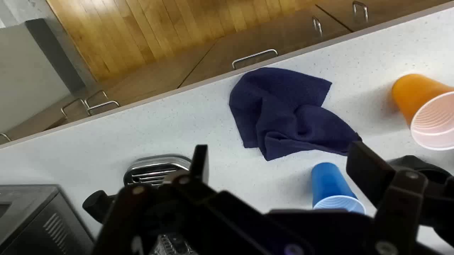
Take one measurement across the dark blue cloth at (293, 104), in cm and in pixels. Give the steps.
True span ≈ 14.9 cm
Edge pixels: (291, 70), (296, 151)
Span in pixels = √((296 - 291)² + (151 - 70)²) = 81 px
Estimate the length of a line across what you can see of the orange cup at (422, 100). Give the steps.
True span ≈ 11.3 cm
Edge pixels: (422, 75), (422, 146)
Span in pixels = 146 - 75 = 71 px
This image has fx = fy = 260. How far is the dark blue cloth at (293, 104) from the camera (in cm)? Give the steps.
Depth = focal length · true span / span in pixels = 260 · 14.9 / 81 = 47.8 cm
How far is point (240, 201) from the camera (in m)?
0.094
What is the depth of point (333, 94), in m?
0.476
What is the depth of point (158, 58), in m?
1.230
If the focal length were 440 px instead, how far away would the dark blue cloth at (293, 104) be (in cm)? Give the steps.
Depth = focal length · true span / span in pixels = 440 · 14.9 / 81 = 80.9 cm
